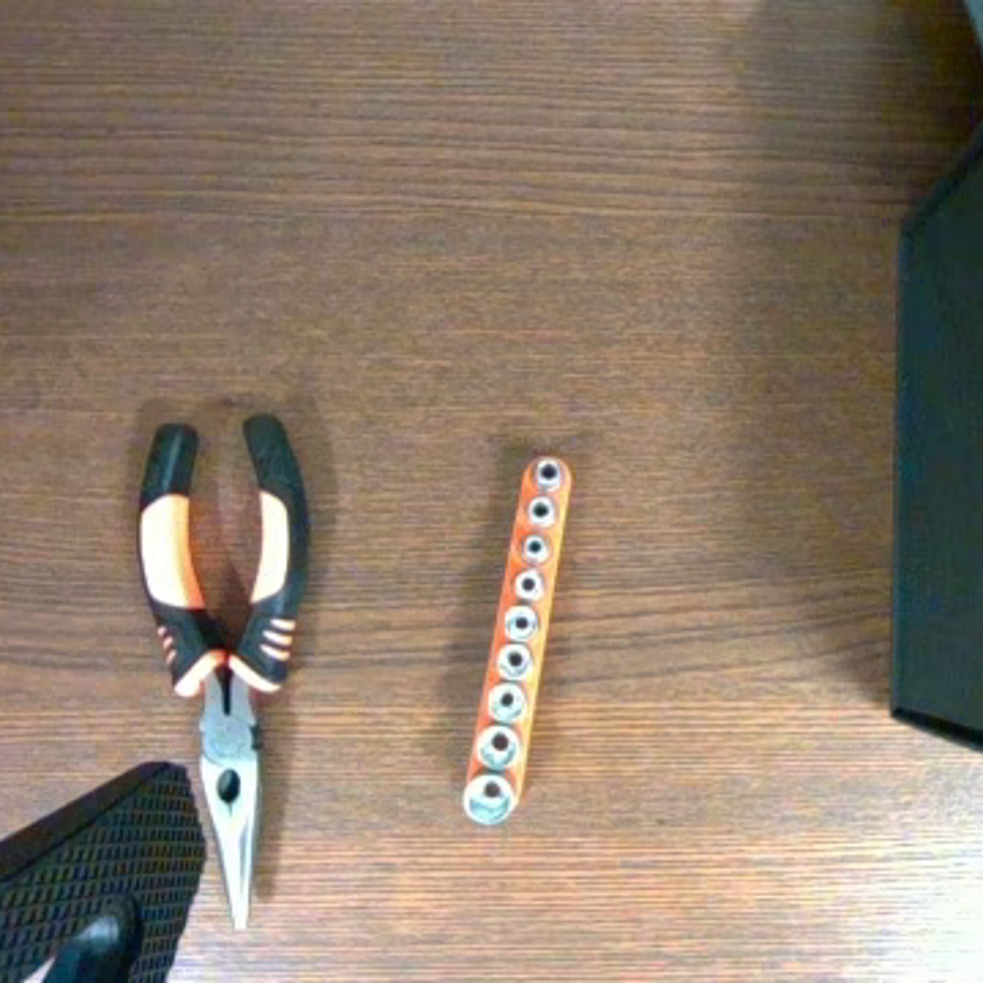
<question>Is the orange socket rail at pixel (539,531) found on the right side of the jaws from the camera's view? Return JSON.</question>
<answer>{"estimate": false}</answer>
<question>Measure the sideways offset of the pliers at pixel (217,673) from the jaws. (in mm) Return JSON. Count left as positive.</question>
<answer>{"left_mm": 132}</answer>
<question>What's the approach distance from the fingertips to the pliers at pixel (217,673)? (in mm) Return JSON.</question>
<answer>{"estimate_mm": 162}</answer>
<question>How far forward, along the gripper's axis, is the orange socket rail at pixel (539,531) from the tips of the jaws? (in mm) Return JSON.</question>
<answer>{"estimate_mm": 194}</answer>
